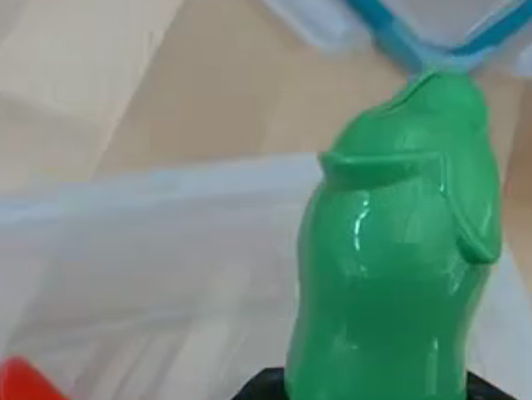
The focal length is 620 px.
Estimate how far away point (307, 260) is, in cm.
8.1
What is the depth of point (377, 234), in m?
0.075
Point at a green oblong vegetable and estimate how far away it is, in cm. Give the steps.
Position in the image: (387, 319)
Edge pixels: (294, 335), (463, 352)
Apparent span = √((463 - 294)² + (352 - 335)²) = 170 px
Real span ≈ 2.3 cm
Distance = focal length × real span / apparent span = 620 × 2.3 / 170 = 8.4 cm
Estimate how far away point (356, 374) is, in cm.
7.8
